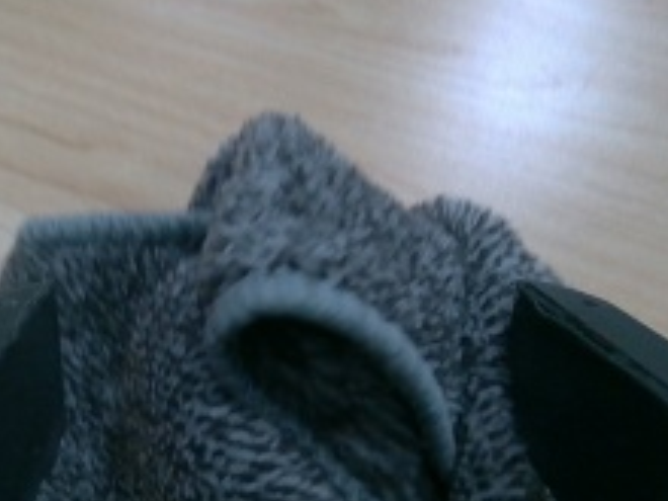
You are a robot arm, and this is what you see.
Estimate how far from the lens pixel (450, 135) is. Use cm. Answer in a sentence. Pixel (450, 135) sits about 20.7 cm away.
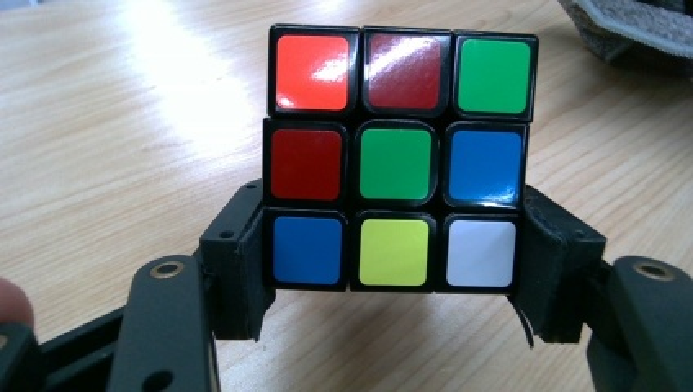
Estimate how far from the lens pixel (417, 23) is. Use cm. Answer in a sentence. Pixel (417, 23) sits about 28.9 cm away.
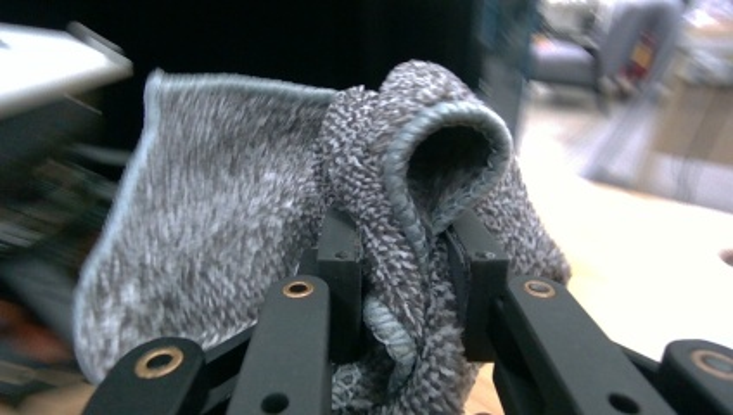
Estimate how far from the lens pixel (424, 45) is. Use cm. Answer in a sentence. Pixel (424, 45) sits about 133.9 cm away.
